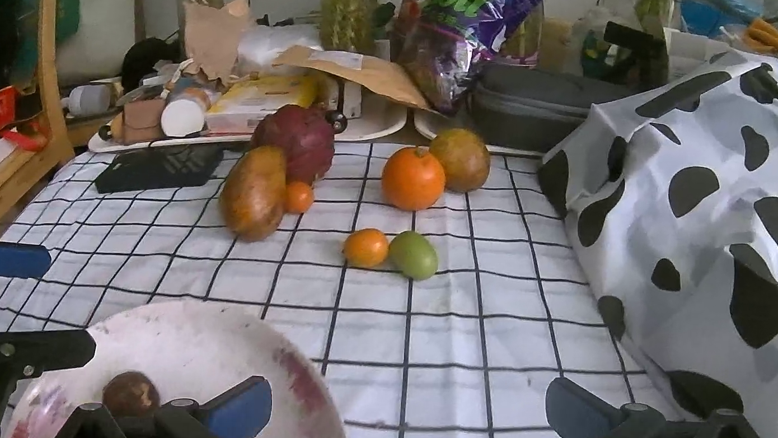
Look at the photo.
<question>With x increasing rightward in the image, would sorting the list [the dragon fruit at [298, 144], the brown passion fruit at [131, 392]] by ascending x leave it unchanged?</question>
<answer>no</answer>
<question>Would the mango be on the left or right hand side of a person looking over the camera's shoulder?</question>
<answer>left</answer>
<question>If a sensor reports each object's distance from the lens in meters, which reading would be lower, the green fruit at [414, 254] or the brown passion fruit at [131, 392]?</question>
<answer>the brown passion fruit</answer>
<question>Suppose a caption reads 'the mango appears on the right side of the green fruit at [414, 254]'. Is the caption in error?</question>
<answer>yes</answer>
<question>From the camera's view, which way should the small tangerine at [365, 248] be slid if it is meant to get closer to the brown passion fruit at [131, 392] sideways: left or right?</question>
<answer>left</answer>
